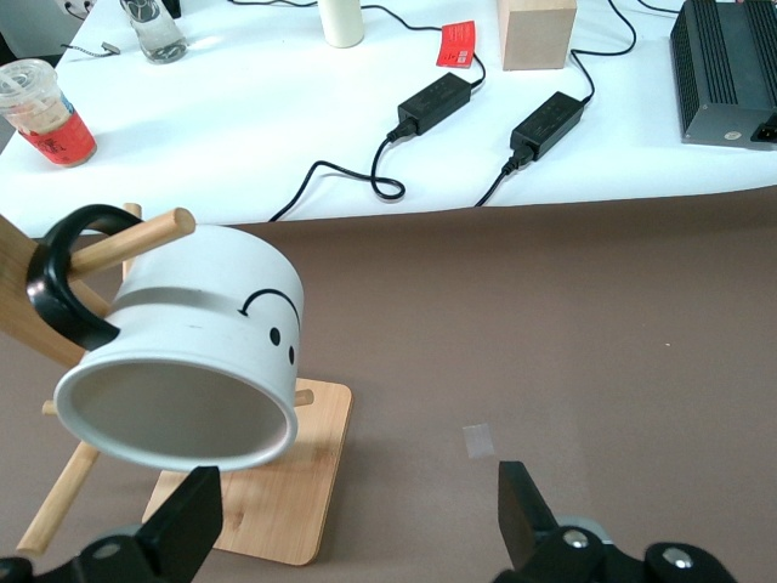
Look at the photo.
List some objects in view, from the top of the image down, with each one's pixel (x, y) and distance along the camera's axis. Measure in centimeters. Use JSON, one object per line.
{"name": "wooden block", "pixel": [534, 34], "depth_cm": 68.2}
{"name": "clear glass bottle", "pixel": [162, 41], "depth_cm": 81.0}
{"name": "black power adapter", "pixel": [449, 92], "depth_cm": 67.4}
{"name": "plastic cup", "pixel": [32, 101], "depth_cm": 61.5}
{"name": "black power adapter", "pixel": [560, 113], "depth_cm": 63.1}
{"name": "white mug", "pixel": [193, 362], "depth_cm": 17.0}
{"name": "wooden block", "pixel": [276, 510], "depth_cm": 41.1}
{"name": "wooden mug rack", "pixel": [277, 510], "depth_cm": 41.1}

